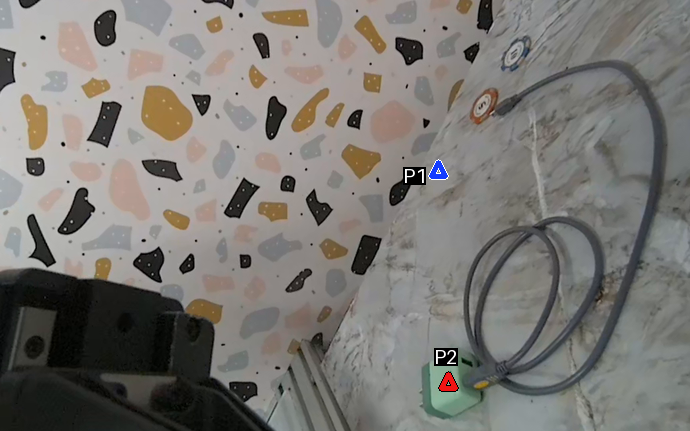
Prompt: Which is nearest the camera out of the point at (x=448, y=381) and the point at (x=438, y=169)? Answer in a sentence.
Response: Comparing how far the point at (x=448, y=381) and the point at (x=438, y=169) are from the camera, the nearer is the point at (x=448, y=381).

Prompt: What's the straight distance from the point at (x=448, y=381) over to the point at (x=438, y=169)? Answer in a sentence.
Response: Between the point at (x=448, y=381) and the point at (x=438, y=169), the distance is 26.7 centimeters.

